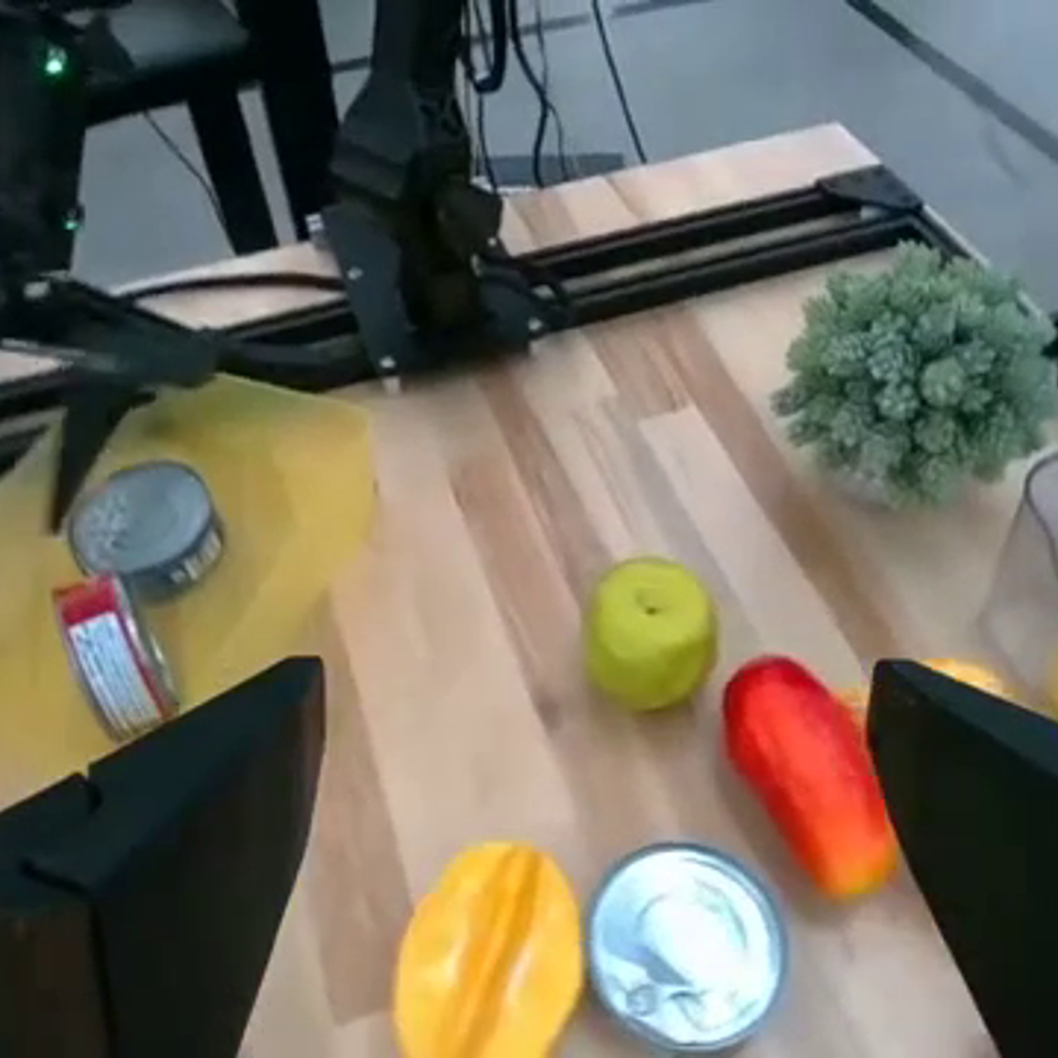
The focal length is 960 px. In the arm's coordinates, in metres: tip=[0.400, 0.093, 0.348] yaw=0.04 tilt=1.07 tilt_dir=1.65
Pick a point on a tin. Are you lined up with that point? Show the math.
Tin: at (119, 665)
Where the gripper would land if lowered straight down: below the picture
Gap right in the picture ~ -0.227 m
Gap up in the picture ~ 0.201 m
Picture right, in the arm's axes = (cos(yaw), sin(yaw)) = (cos(0.04), sin(0.04)) = (0.999, 0.040)
Picture up, in the arm's axes = (-sin(yaw), cos(yaw)) = (-0.040, 0.999)
Move = gap right * picture right + gap up * picture up = -0.227 * (0.999, 0.040) + 0.201 * (-0.040, 0.999) = (-0.235, 0.192) m
Target = tip + move = (0.400, 0.093) + (-0.235, 0.192) = (0.165, 0.285) m
Length of the move = sqrt((-0.235)**2 + 0.192**2) = 0.303 m
Lined up (within 0.02 m)? 0.303 >= 0.02, so no
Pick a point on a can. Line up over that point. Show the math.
Can: at (689, 944)
Where the gripper would land if lowered straight down: below the picture
Gap right in the picture ~ 0.043 m
Gap up in the picture ~ 0.072 m
Picture right, in the arm's axes = (cos(yaw), sin(yaw)) = (cos(0.04), sin(0.04)) = (0.999, 0.040)
Picture up, in the arm's axes = (-sin(yaw), cos(yaw)) = (-0.040, 0.999)
Move = gap right * picture right + gap up * picture up = 0.043 * (0.999, 0.040) + 0.072 * (-0.040, 0.999) = (0.040, 0.074) m
Target = tip + move = (0.400, 0.093) + (0.040, 0.074) = (0.440, 0.167) m
Length of the move = sqrt(0.040**2 + 0.074**2) = 0.084 m
Lined up before moving (within 0.02 m)? 0.084 >= 0.02, so no
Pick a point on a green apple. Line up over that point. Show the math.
Green apple: at (648, 612)
Where the gripper would land if lowered straight down: below the picture
Gap right in the picture ~ 0.037 m
Gap up in the picture ~ 0.220 m
Picture right, in the arm's axes = (cos(yaw), sin(yaw)) = (cos(0.04), sin(0.04)) = (0.999, 0.040)
Picture up, in the arm's axes = (-sin(yaw), cos(yaw)) = (-0.040, 0.999)
Move = gap right * picture right + gap up * picture up = 0.037 * (0.999, 0.040) + 0.220 * (-0.040, 0.999) = (0.028, 0.221) m
Target = tip + move = (0.400, 0.093) + (0.028, 0.221) = (0.428, 0.314) m
Length of the move = sqrt(0.028**2 + 0.221**2) = 0.223 m
Lined up before moving (within 0.02 m)? 0.223 >= 0.02, so no
